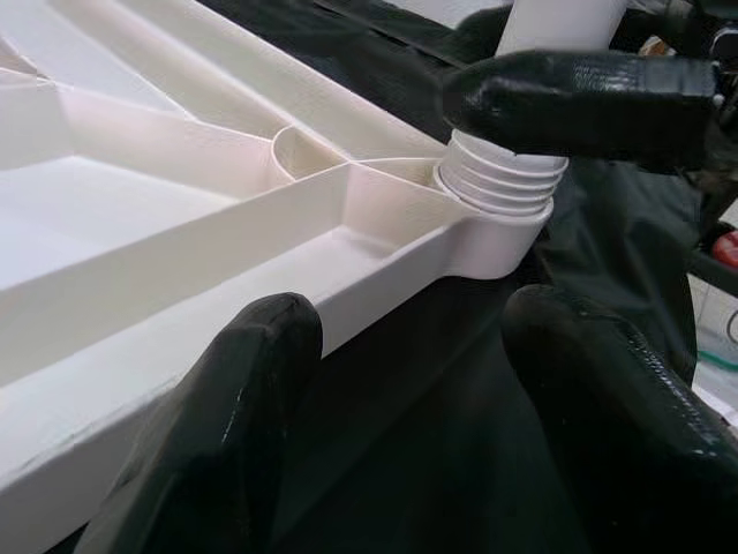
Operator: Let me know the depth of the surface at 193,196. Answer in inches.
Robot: 7.7 inches
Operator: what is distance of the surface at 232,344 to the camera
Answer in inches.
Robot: 2.8 inches
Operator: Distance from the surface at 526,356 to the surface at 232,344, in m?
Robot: 0.054 metres
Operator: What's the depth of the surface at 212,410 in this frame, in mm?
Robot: 61 millimetres
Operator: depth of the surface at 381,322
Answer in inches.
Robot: 7.0 inches
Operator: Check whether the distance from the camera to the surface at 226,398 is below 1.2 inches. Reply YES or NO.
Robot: NO
